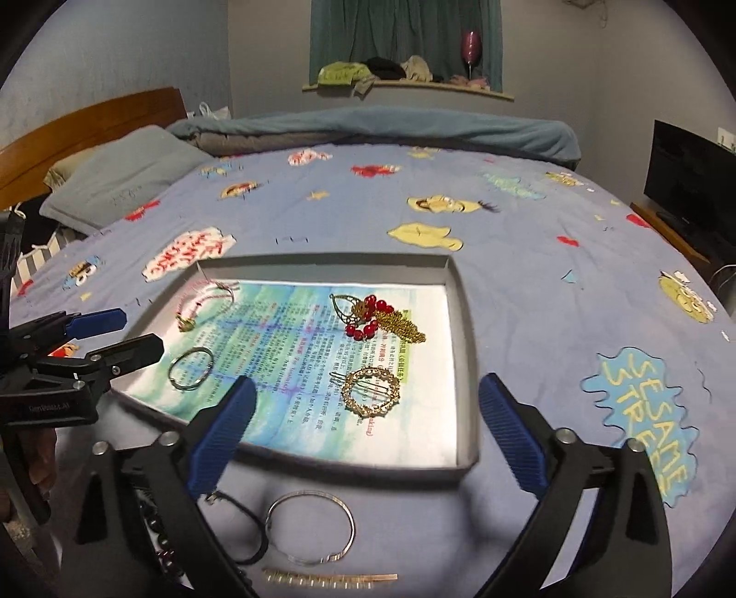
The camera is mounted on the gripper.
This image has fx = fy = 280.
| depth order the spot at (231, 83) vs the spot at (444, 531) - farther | the spot at (231, 83) |
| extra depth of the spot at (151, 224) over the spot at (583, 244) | 159 millimeters |
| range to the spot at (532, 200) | 478 millimeters |
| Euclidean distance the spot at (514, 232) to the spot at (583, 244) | 124 millimeters |
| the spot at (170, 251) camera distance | 383 millimeters |
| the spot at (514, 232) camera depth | 367 millimeters |
